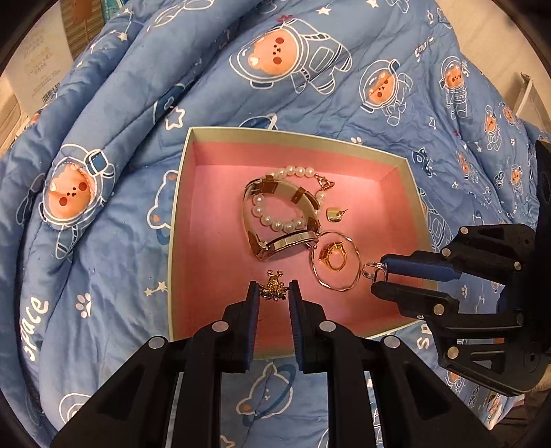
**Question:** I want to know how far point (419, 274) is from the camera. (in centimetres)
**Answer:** 11.9 centimeters.

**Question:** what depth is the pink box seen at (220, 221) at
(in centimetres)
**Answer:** 16.3 centimeters.

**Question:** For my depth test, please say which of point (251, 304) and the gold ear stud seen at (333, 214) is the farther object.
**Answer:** The gold ear stud seen at (333, 214).

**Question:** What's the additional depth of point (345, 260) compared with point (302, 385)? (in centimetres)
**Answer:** 4.0 centimeters.

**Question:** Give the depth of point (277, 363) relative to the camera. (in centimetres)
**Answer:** 13.9 centimeters.

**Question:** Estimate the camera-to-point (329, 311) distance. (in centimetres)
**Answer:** 16.1 centimeters.

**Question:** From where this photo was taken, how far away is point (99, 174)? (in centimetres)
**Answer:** 11.1 centimeters.

